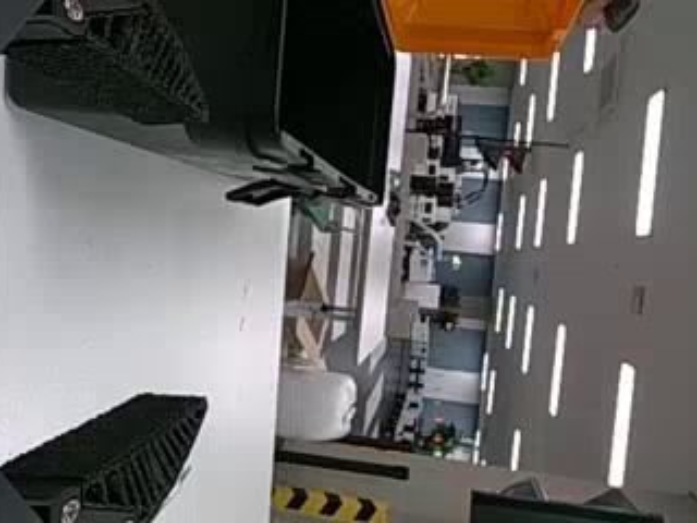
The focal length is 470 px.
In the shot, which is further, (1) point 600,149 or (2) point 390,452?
(1) point 600,149

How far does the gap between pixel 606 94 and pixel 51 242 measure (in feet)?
20.799

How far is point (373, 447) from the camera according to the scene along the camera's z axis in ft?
9.745

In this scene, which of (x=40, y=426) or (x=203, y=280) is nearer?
(x=40, y=426)

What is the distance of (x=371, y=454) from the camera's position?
9.612 ft

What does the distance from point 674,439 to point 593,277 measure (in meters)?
2.470

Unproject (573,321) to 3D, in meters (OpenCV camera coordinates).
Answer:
(2.883, 0.767, 5.829)

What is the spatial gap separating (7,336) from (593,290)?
229.56 inches

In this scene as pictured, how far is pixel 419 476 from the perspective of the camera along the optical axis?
9.236 feet

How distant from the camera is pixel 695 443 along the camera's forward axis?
9.400 feet

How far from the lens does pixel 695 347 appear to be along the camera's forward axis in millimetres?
3002

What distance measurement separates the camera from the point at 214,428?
1.706 feet

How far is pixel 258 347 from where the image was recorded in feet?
2.019

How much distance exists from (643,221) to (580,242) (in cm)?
205.6

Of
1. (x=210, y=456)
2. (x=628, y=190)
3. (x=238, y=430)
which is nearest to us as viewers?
(x=210, y=456)

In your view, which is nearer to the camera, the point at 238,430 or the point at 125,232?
the point at 125,232

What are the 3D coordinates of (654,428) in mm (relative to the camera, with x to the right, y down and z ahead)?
(2349, 1284, 3440)

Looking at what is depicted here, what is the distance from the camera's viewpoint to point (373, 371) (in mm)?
7469

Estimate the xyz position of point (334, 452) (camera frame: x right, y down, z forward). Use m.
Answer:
(-0.082, 1.179, 2.931)

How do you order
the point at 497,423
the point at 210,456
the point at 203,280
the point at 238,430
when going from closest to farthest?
the point at 203,280, the point at 210,456, the point at 238,430, the point at 497,423

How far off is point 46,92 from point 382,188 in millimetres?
363

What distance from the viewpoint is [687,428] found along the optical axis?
9.832 ft

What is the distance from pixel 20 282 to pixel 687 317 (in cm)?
387.7
